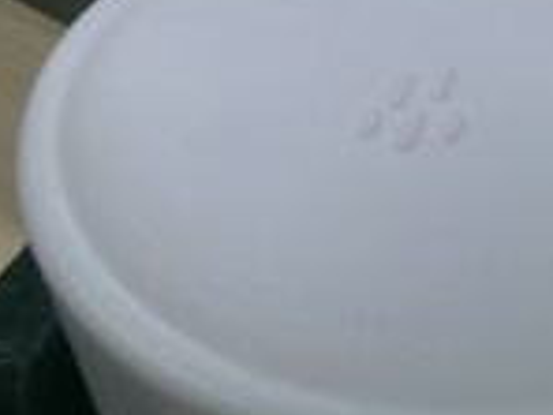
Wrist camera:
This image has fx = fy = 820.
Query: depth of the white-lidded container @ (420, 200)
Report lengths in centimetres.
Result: 6.2
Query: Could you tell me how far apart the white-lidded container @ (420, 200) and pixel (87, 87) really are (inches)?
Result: 1.2
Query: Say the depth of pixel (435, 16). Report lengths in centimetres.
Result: 7.5
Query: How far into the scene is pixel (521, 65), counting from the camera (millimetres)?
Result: 71
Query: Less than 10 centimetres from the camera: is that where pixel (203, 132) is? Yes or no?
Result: Yes
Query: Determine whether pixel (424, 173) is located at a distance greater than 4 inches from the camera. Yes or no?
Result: No
